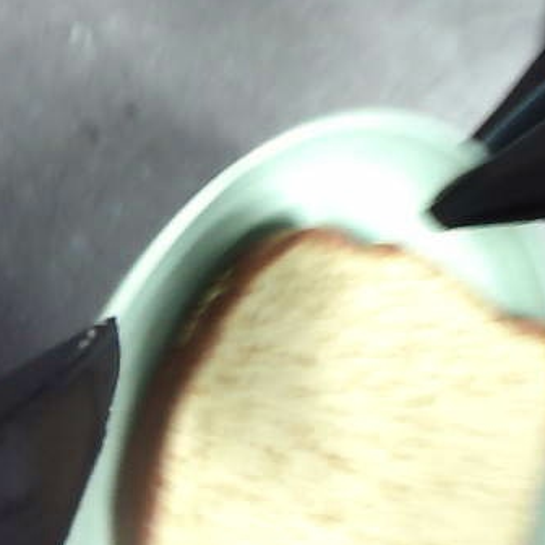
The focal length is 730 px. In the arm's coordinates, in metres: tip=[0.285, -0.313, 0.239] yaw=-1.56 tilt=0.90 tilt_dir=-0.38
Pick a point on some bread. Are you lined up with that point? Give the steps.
Bread: pixel (351, 420)
Going straight down, the gripper lands at: (253, 386)
Offset right in the picture ≈ 0.025 m
Offset up in the picture ≈ -0.006 m
Picture right, in the arm's axes = (cos(yaw), sin(yaw)) = (cos(-1.56), sin(-1.56)) = (0.011, -1.000)
Picture up, in the arm's axes = (-sin(yaw), cos(yaw)) = (1.000, 0.011)
Move = offset right × picture right + offset up × picture up = 0.025 × (0.011, -1.000) + (-0.006) × (1.000, 0.011) = (-0.006, -0.025) m
Goal = tip + move = (0.285, -0.313) + (-0.006, -0.025) = (0.279, -0.338) m
Length of the move = √((-0.006)² + (-0.025)²) = 0.026 m
Lined up (within 0.02 m)? 0.026 ≥ 0.02, so no
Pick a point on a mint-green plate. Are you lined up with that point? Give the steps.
Mint-green plate: pixel (362, 172)
Going straight down, the gripper lands at: (253, 386)
Offset right in the picture ≈ 0.028 m
Offset up in the picture ≈ 0.060 m
Picture right, in the arm's axes = (cos(yaw), sin(yaw)) = (cos(-1.56), sin(-1.56)) = (0.011, -1.000)
Picture up, in the arm's axes = (-sin(yaw), cos(yaw)) = (1.000, 0.011)
Move = offset right × picture right + offset up × picture up = 0.028 × (0.011, -1.000) + 0.060 × (1.000, 0.011) = (0.060, -0.027) m
Goal = tip + move = (0.285, -0.313) + (0.060, -0.027) = (0.345, -0.340) m
Length of the move = √(0.060² + (-0.027)²) = 0.066 m
Lined up (within 0.02 m)? 0.066 ≥ 0.02, so no
